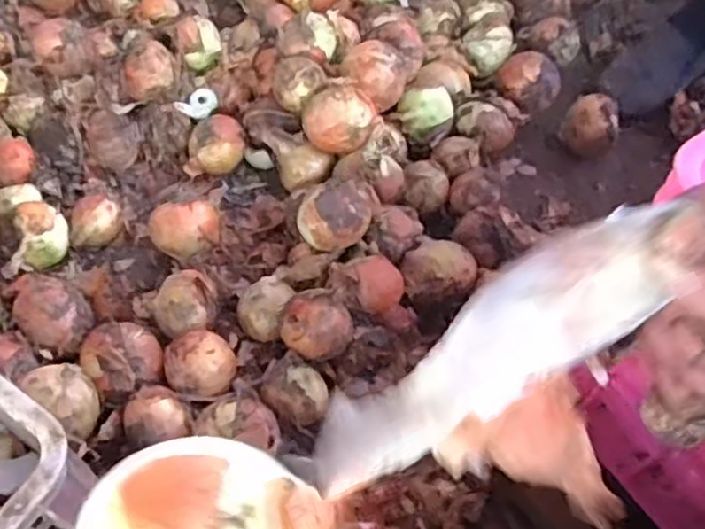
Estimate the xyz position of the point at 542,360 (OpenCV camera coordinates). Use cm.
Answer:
(5.9, 3.0, 22.2)

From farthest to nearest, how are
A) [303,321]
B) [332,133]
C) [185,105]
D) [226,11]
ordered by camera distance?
[226,11] > [185,105] > [332,133] > [303,321]

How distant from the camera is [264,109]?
950mm

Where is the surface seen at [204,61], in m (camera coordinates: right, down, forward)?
(-0.212, -0.286, 0.984)

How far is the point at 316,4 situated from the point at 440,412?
36.82 inches

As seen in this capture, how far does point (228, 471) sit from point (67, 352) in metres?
0.582

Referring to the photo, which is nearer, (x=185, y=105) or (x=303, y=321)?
(x=303, y=321)

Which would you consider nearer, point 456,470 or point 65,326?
point 456,470

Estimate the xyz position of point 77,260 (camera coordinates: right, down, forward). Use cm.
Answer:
(-35.7, -0.5, 86.0)

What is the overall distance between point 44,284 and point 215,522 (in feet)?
1.998

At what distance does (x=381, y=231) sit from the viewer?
0.822 meters

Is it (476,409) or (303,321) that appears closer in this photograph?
(476,409)

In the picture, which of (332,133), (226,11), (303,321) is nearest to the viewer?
(303,321)

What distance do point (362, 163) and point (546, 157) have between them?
318 mm

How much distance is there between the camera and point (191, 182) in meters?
0.941

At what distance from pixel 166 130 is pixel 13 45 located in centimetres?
34.5

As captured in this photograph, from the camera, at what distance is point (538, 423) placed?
0.744ft

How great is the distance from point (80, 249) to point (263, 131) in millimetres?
290

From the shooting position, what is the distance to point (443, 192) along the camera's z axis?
0.913 metres

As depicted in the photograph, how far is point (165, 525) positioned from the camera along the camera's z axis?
208mm

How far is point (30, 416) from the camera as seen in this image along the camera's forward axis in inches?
17.86

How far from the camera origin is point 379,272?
2.543 ft

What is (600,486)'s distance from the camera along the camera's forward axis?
21.3 centimetres
